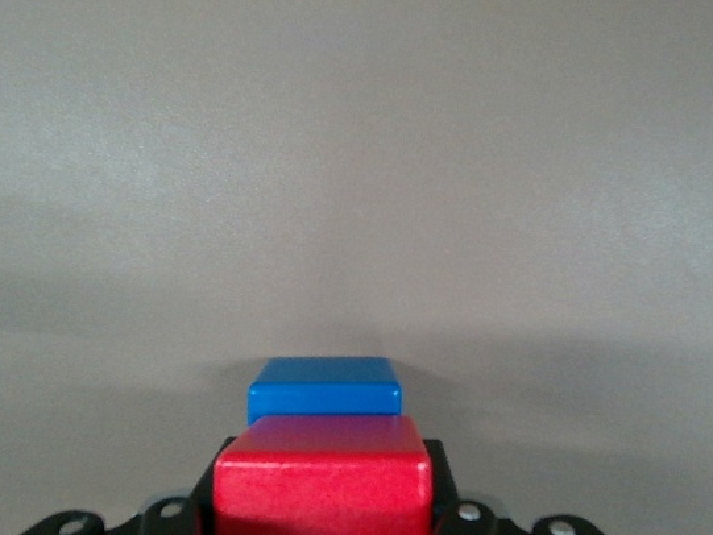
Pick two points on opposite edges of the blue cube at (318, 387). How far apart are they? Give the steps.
Actual span ≈ 5.0 cm
Edges: (247, 392), (399, 382)
Apparent span = √((399 - 247)² + (392 - 382)²) = 152 px
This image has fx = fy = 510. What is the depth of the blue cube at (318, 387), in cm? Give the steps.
Depth = focal length · actual span / apparent span = 510 · 5.0 / 152 = 16.8 cm
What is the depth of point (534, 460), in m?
0.22
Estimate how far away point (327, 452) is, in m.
0.12
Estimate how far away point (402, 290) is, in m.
0.21
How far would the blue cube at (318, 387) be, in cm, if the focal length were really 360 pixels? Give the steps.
Depth = focal length · actual span / apparent span = 360 · 5.0 / 152 = 11.8 cm
